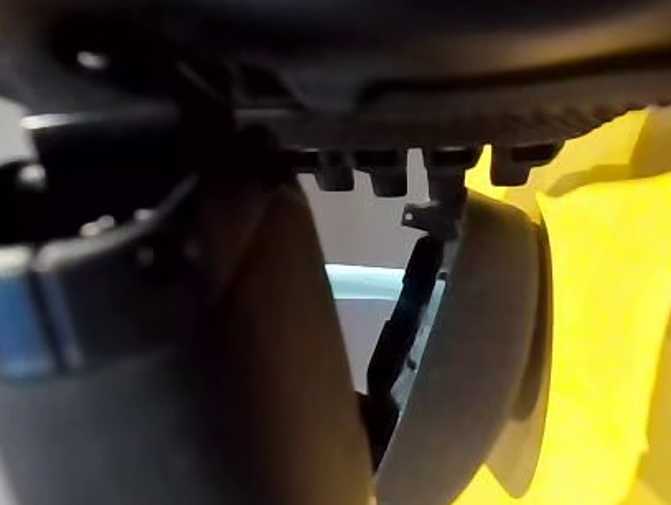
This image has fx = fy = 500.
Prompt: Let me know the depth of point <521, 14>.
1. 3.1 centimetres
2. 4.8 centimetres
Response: 2

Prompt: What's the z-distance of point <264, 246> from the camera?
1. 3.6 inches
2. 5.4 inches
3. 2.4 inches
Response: 3

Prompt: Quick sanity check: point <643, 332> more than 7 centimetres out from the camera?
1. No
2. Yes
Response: 2

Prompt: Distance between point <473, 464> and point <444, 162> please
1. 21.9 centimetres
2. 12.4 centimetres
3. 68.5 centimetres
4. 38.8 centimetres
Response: 2

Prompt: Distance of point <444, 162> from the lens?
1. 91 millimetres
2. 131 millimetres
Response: 2

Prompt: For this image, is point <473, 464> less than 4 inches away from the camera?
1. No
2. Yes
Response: 1

